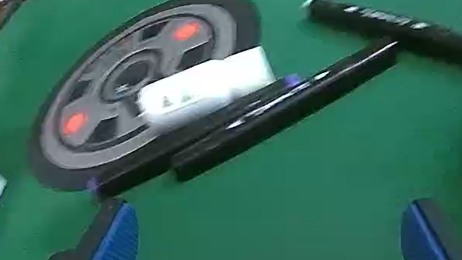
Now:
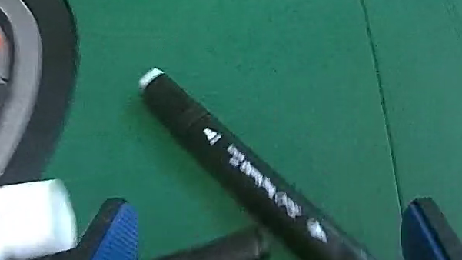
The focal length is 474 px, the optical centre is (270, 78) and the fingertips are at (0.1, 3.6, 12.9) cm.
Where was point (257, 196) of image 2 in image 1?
[385, 26]
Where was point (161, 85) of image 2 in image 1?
[317, 3]
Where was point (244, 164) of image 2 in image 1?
[374, 13]
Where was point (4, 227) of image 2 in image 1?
[229, 78]
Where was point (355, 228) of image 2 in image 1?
[445, 23]
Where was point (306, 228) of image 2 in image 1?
[415, 27]
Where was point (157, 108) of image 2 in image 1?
[318, 17]
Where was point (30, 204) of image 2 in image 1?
[247, 64]
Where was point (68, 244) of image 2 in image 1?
[273, 76]
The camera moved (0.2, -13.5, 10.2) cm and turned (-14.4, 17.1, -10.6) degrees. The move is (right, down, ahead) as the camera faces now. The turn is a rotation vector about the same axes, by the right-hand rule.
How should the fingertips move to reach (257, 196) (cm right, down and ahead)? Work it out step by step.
Same point in image 1: (385, 26)
Lens distortion: small
Without the rotation = (385, 26) rotated by (14.4, -17.1, 10.6) degrees = (263, -87)
Parallax in y = -87 - 196 = -283 px
Pixels from centre = -87 - 78 = -165 px
Depth = (focal length * move down - pixels from centre * move ahead) / parallax = (474 * (-13.5) - (-165) * 10.2) / (-283) = (-6399 - (-1683)) / (-283) = -4716 / (-283) = 16.7 cm
Right of the camera = (x - centre x) * depth / focal length = (257 - 270) * 16.7 / 474 = -0.5 cm
Down from the camera = (y - centre y) * depth / focal length = (196 - 78) * 16.7 / 474 = 4.2 cm
Offset = (right, down, depth) - fingertips = (-0.5, 4.2, 16.7) - (0.1, 3.6, 12.9) = (-0.6, 0.6, 3.8) cm
Between the fingers? no
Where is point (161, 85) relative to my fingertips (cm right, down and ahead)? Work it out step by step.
Same point in image 1: (317, 3)
Lens distortion: small
Without the rotation = (317, 3) rotated by (14.4, -17.1, 10.6) degrees = (199, -131)
Parallax in y = -131 - 85 = -216 px
Pixels from centre = -131 - 78 = -209 px
Depth = (focal length * move down - pixels from centre * move ahead) / parallax = (474 * (-13.5) - (-209) * 10.2) / (-216) = (-6399 - (-2131.8)) / (-216) = -4267.2 / (-216) = 19.8 cm
Right of the camera = (x - centre x) * depth / focal length = (161 - 270) * 19.8 / 474 = -4.6 cm
Down from the camera = (y - centre y) * depth / focal length = (85 - 78) * 19.8 / 474 = 0.3 cm
Offset = (right, down, depth) - fingertips = (-4.6, 0.3, 19.8) - (0.1, 3.6, 12.9) = (-4.7, -3.3, 6.9) cm
Between the fingers? no
